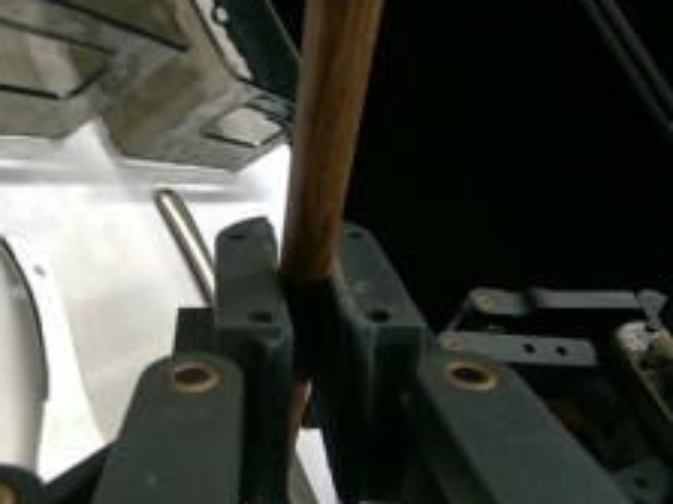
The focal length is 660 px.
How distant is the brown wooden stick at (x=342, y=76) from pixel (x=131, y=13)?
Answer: 9.3 in
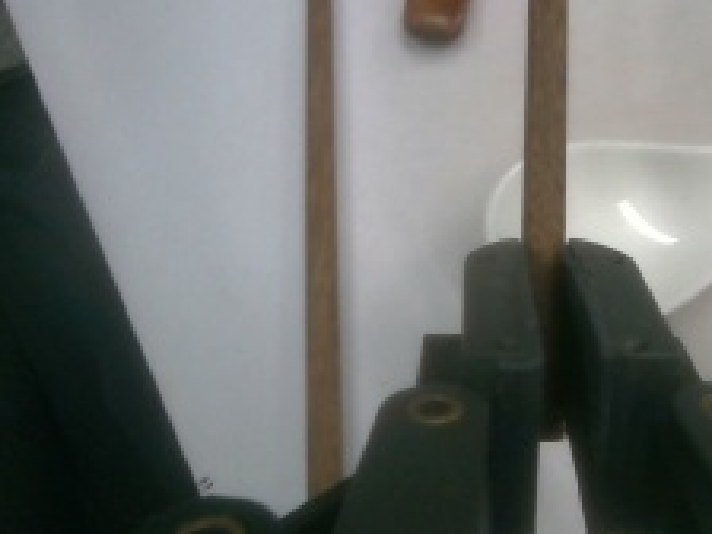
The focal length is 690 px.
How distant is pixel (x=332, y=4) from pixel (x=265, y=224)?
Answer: 2.5 in
